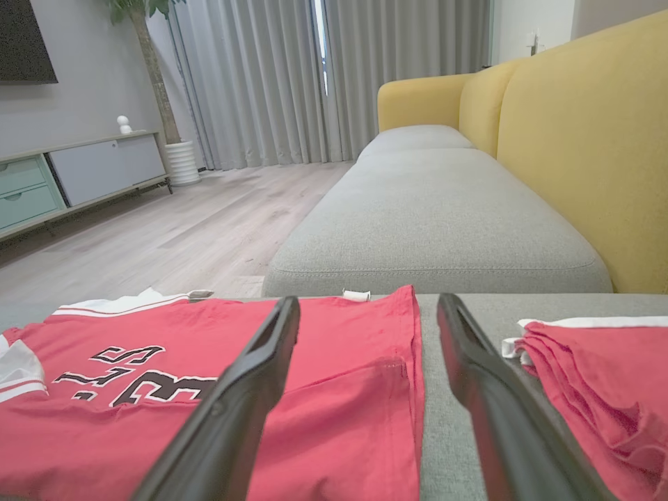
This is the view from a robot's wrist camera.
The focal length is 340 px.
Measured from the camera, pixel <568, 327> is 0.8 ft away.
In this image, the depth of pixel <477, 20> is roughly 9.7 ft.
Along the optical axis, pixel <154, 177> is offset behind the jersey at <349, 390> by 8.5 ft.
